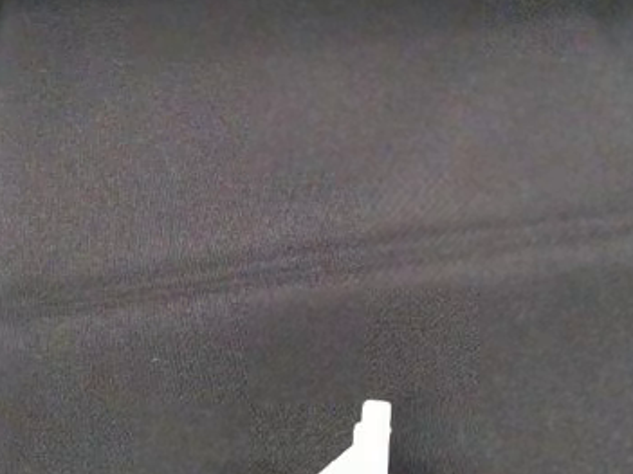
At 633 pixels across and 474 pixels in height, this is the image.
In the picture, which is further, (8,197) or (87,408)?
(8,197)

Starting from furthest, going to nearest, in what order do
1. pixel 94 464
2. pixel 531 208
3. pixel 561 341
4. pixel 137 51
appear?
pixel 137 51 → pixel 531 208 → pixel 561 341 → pixel 94 464

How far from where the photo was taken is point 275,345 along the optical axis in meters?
0.22

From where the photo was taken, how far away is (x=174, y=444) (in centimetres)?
20.7

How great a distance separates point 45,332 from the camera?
221 mm

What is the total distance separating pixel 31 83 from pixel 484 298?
183 millimetres

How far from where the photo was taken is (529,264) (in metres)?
0.24

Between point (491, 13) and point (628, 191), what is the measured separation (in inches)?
3.47

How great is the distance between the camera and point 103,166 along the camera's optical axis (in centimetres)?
24.9

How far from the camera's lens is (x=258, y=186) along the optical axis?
0.25m

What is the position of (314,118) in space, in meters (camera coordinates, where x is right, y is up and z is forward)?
(-0.001, 0.043, 0.261)

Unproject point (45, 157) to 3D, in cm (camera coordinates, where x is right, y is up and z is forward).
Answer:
(-9.8, 2.9, 25.0)

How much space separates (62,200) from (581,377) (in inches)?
7.04

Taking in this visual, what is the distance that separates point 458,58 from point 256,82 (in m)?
0.08

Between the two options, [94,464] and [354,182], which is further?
[354,182]

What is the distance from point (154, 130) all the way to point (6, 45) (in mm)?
75

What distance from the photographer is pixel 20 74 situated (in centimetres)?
26.6

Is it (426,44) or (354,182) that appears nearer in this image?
(354,182)

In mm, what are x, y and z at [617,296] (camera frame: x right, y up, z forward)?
(95, -19, 234)

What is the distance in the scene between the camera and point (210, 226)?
24.0 cm

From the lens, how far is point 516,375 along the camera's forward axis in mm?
220

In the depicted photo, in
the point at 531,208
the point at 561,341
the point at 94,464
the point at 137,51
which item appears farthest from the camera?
the point at 137,51

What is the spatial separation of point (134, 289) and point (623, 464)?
156 mm
